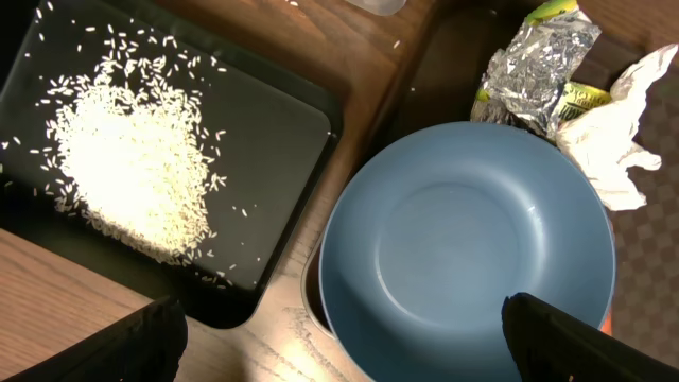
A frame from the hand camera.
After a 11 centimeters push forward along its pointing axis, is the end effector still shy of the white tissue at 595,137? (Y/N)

Y

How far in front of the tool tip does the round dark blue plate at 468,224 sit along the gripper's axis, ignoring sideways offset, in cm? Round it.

Roughly 17 centimeters

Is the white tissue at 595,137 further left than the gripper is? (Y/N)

N

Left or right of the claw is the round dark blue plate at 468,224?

Right

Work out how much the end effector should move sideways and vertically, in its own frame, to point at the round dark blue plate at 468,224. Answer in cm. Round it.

10 centimeters to the right, 7 centimeters down

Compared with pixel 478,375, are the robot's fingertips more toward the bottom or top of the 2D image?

Top

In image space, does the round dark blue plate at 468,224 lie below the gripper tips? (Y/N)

N

